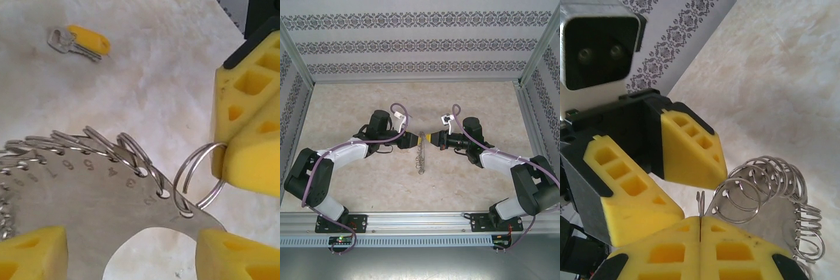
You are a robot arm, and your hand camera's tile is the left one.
Taken left-right from the claw, the key near <80, 42> is located 4.8 cm to the left.
Looking through the camera, the key near <80, 42> is about 31.0 cm away.
